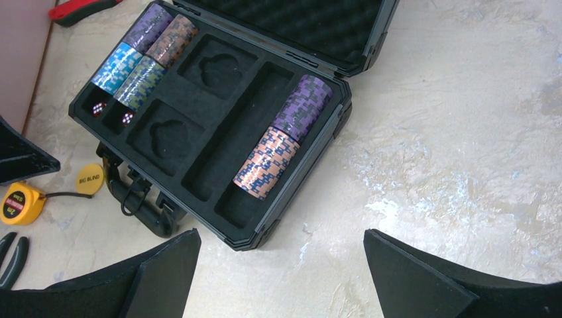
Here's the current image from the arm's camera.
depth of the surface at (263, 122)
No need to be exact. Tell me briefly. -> Roughly 12 inches from the viewpoint.
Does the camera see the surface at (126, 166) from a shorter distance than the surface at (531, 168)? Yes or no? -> no
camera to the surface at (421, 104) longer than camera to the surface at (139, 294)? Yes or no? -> yes
